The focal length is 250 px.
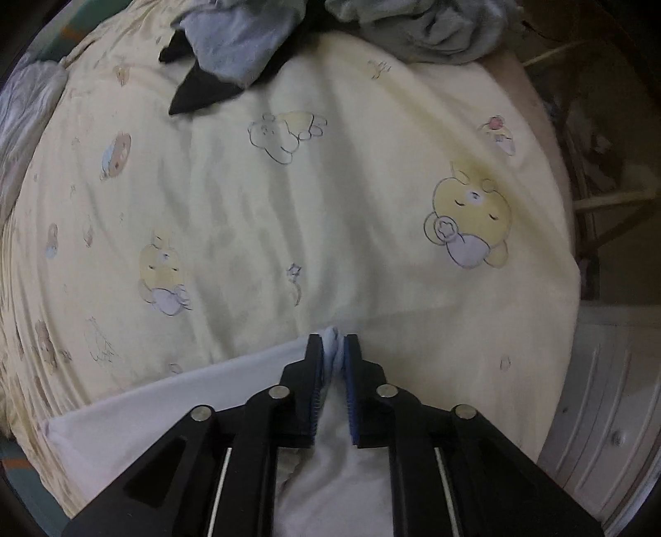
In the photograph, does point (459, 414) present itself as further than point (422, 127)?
No

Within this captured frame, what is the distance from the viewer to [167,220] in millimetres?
144

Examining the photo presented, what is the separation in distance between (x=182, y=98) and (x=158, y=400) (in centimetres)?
23.8

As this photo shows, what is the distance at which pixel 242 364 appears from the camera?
13.6 cm

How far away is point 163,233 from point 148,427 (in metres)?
0.162

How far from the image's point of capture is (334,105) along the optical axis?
0.440 feet

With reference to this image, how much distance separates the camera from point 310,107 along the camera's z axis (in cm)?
13.5

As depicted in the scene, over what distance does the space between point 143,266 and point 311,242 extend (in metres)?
0.125

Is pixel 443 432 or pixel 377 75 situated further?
pixel 377 75

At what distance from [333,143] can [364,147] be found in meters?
0.018

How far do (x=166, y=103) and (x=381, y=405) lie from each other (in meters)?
0.262

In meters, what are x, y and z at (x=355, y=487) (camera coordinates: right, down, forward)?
(0.017, 0.143, 0.126)

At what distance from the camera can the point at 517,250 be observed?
0.123 metres

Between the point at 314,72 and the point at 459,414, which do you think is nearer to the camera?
the point at 459,414

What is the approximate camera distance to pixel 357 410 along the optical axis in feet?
0.241

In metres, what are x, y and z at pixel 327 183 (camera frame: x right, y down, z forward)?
(-0.001, -0.050, 0.133)

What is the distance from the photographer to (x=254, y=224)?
0.136m

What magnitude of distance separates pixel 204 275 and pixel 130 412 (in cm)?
15.5

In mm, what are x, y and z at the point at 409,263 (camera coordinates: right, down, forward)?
(42, -6, 130)

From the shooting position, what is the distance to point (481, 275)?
0.127 meters

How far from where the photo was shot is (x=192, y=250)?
140mm
